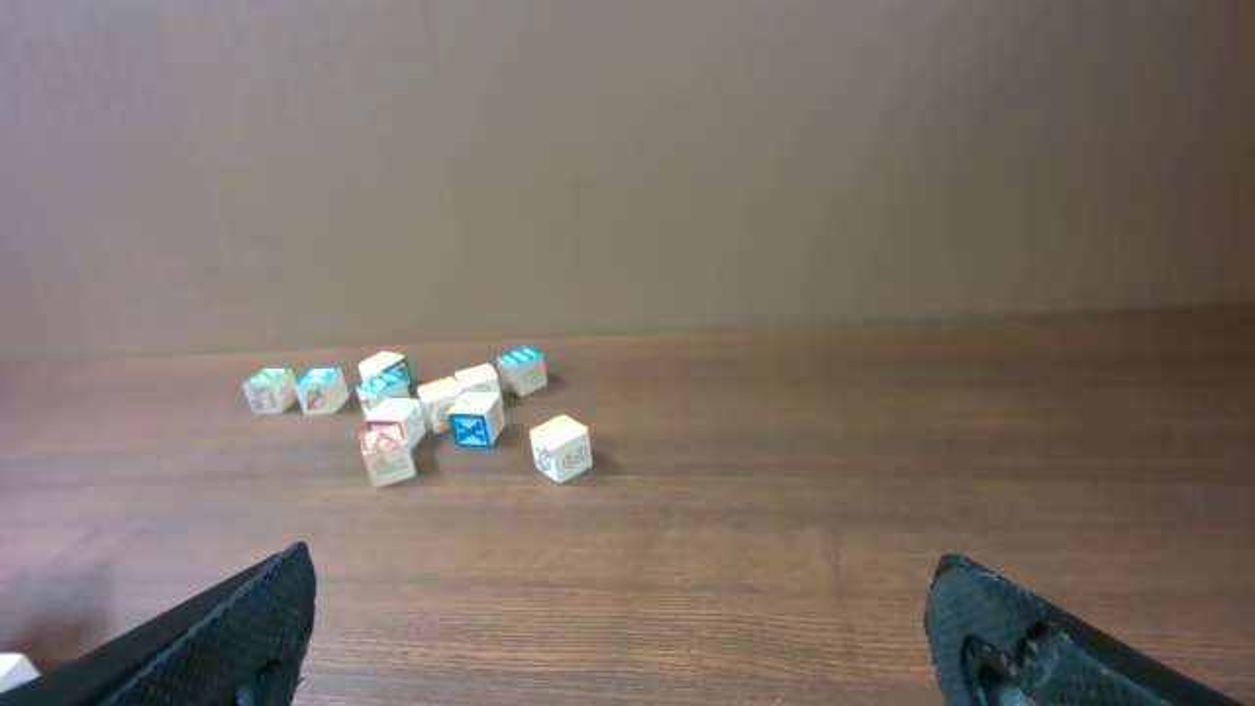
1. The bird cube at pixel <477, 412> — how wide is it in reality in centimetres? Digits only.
3.8
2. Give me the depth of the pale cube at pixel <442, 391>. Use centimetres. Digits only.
49.9
